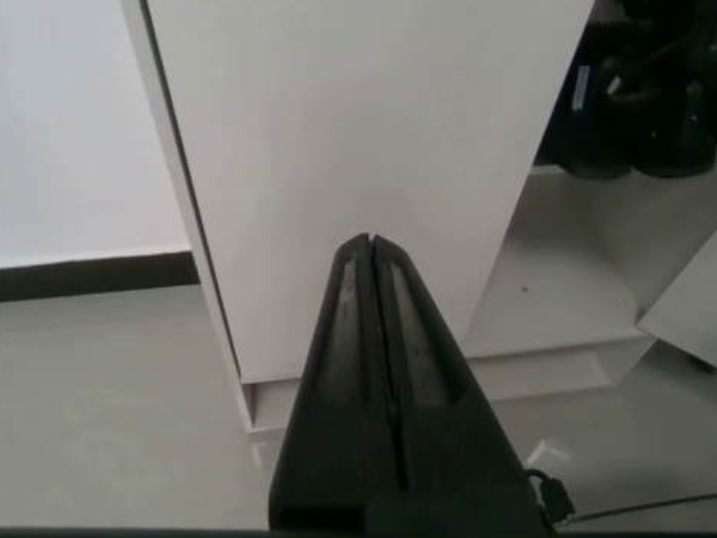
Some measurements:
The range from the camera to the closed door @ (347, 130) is 0.27 metres.
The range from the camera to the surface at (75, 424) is 0.55 metres.
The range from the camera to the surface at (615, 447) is 0.59 metres.
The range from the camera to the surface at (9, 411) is 0.55 metres.
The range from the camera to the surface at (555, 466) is 0.57 metres.
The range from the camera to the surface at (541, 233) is 0.59 metres.
